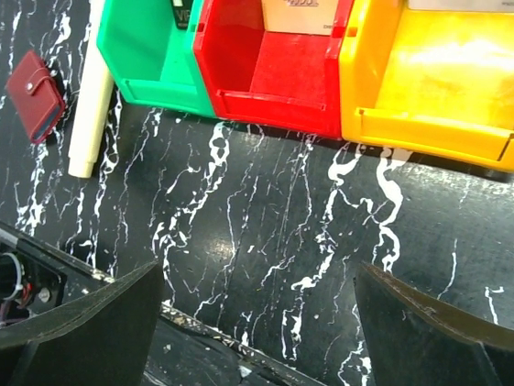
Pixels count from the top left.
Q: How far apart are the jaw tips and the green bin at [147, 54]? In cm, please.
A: 32.2
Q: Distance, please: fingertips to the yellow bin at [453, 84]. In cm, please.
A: 21.7
